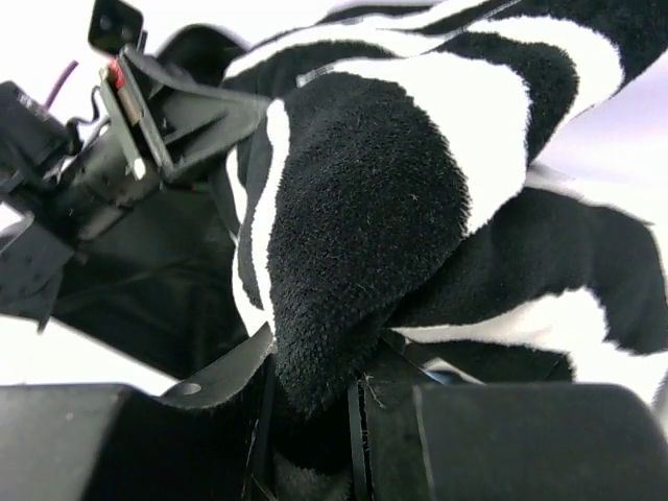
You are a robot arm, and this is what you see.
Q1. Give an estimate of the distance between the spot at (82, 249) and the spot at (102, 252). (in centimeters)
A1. about 23.1 cm

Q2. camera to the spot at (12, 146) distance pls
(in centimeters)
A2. about 28.6 cm

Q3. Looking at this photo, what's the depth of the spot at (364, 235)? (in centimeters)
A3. about 9.4 cm

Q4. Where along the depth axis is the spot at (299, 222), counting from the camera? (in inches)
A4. about 3.8 in

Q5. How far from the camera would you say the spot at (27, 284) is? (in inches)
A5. about 11.8 in

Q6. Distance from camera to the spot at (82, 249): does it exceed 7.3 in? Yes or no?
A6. yes

